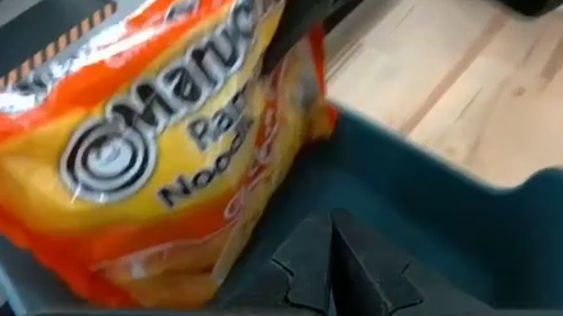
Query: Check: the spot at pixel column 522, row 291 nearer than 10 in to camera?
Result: yep
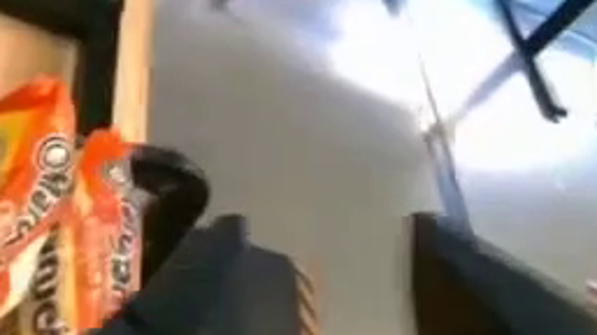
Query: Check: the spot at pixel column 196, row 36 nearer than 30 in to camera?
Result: nope
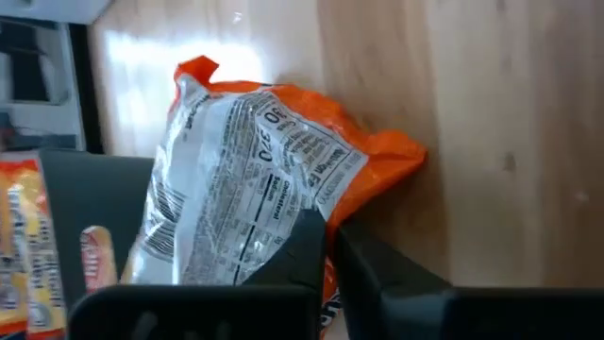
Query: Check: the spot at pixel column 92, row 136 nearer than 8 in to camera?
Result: nope
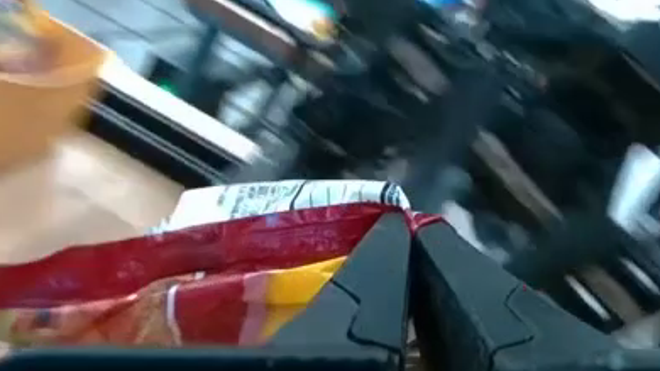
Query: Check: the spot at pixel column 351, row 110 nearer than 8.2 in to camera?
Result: nope
